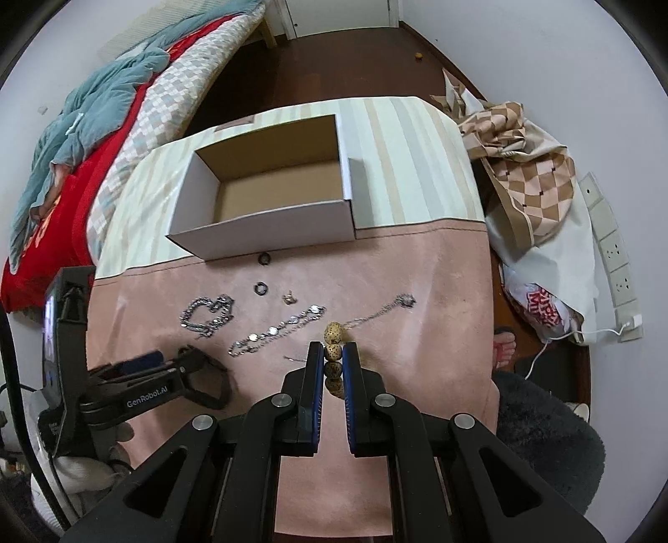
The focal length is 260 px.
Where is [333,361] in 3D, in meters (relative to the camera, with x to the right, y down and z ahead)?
(0.001, 0.037, 0.121)

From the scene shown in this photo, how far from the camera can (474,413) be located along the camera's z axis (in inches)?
7.37

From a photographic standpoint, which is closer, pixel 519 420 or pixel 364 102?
pixel 519 420

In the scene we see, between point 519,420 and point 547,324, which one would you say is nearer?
point 519,420

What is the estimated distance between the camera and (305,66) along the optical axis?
3.770ft

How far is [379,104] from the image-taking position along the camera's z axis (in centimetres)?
30.9

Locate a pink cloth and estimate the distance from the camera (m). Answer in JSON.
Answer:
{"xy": [417, 334], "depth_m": 0.219}

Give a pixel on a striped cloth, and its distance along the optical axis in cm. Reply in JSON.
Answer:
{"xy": [408, 167], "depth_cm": 27.1}

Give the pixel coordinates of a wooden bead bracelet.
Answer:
[334,347]

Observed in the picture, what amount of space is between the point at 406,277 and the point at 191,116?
72.6 centimetres

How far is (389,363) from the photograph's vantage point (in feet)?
0.706

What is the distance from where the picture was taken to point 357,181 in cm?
27.5

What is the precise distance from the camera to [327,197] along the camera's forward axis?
0.273 metres

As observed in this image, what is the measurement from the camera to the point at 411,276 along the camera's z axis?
23.5cm

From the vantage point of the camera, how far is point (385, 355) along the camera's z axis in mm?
218

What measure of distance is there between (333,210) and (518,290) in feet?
1.882

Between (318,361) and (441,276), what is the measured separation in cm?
17.4

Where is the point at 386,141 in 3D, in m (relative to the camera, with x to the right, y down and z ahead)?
(0.069, -0.180, 0.287)

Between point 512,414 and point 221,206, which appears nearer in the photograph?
point 512,414

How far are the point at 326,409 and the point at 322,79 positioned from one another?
1486 mm
